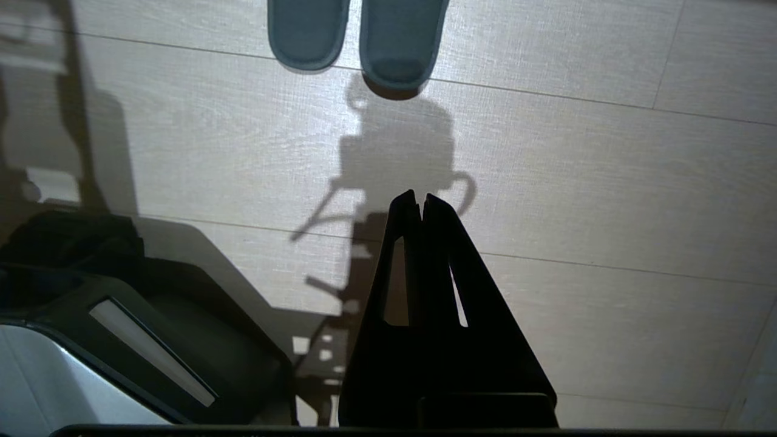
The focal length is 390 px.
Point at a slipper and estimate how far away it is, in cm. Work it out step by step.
Location: (306, 22)
Opposite edges: (268, 35), (343, 35)
Size in the image = 343 − 268 = 75 px
Real size ≈ 7.9 cm
Depth = focal length × real size / size in the image = 390 × 7.9 / 75 = 41.1 cm
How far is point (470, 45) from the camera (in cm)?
42.2
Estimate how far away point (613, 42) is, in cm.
42.3
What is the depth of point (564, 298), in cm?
50.8
